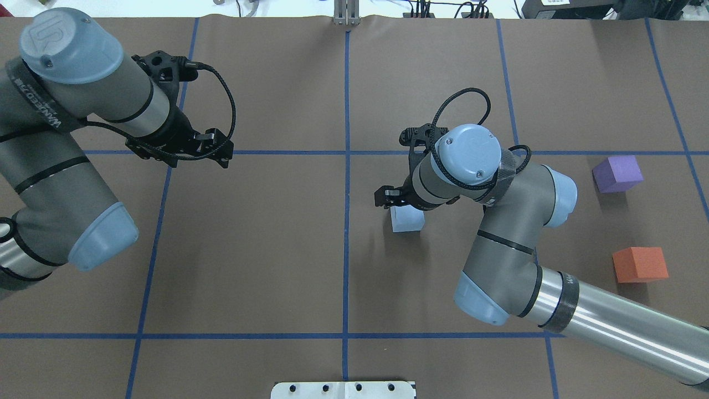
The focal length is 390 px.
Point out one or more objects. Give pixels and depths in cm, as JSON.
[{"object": "grey aluminium post", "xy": [346, 13], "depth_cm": 99.1}]
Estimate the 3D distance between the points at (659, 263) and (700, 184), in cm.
27.8
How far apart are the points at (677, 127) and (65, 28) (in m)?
1.192
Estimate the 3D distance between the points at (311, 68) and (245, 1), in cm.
42.2
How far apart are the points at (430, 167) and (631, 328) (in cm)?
31.2
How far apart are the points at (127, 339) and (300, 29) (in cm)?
82.6
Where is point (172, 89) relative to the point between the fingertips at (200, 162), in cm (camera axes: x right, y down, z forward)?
2.4, -8.3, -15.3
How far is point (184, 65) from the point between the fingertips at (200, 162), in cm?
18.2
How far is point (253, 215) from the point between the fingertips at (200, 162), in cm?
20.3
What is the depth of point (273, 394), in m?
0.708
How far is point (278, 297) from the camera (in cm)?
78.4
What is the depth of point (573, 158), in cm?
89.8
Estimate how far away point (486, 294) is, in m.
0.500
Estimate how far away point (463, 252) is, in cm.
82.0
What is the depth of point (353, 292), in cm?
78.5
